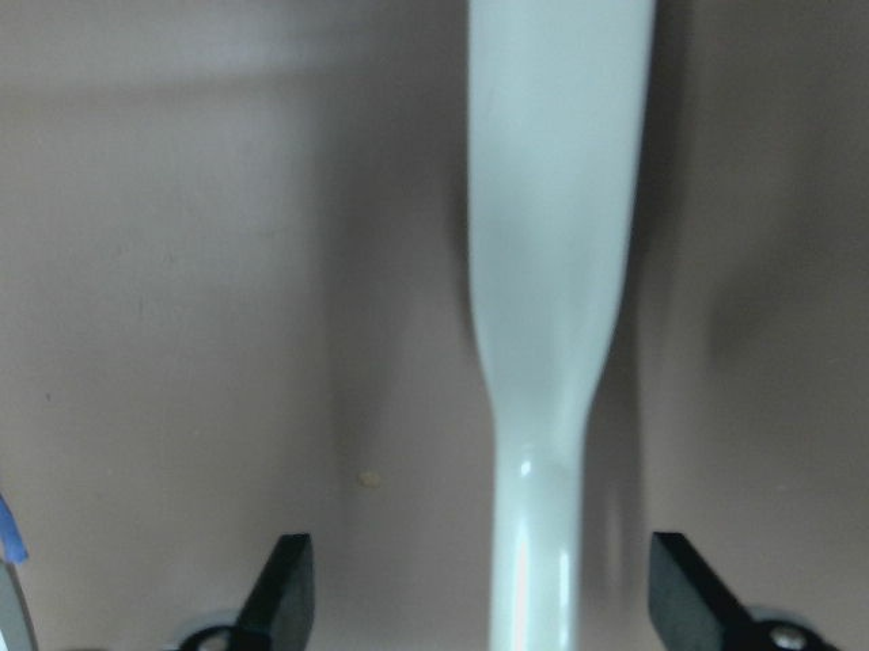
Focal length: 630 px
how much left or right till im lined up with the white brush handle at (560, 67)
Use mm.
Right: 19 mm
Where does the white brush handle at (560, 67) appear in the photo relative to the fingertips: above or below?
Above
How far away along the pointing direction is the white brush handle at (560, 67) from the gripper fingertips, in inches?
~0.6 in
